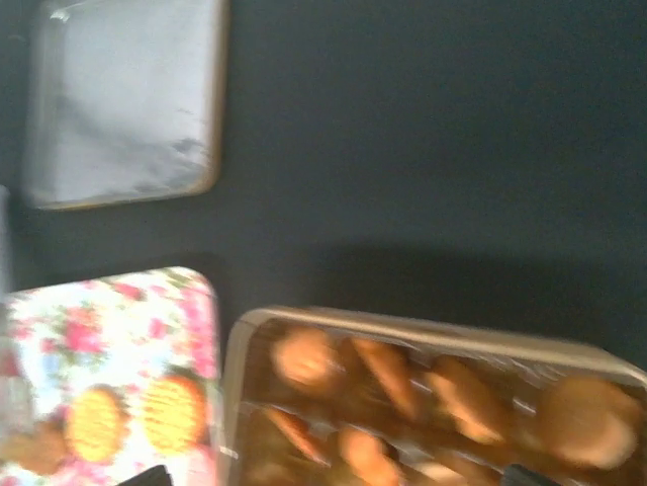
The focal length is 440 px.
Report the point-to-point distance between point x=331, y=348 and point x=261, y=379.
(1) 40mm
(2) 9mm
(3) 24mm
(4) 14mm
1
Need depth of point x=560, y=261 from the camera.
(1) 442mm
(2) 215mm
2
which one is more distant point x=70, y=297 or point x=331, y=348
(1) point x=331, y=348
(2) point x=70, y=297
2
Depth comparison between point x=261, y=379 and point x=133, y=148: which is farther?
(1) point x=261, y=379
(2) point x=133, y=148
2
